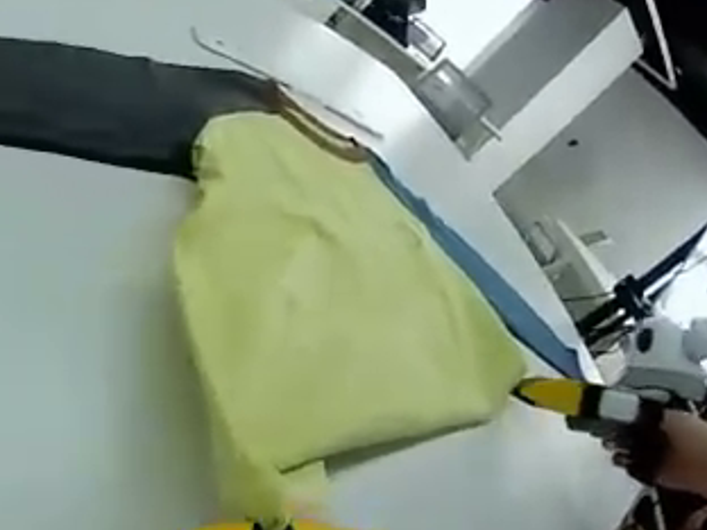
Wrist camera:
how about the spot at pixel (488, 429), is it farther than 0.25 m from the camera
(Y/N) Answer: Y
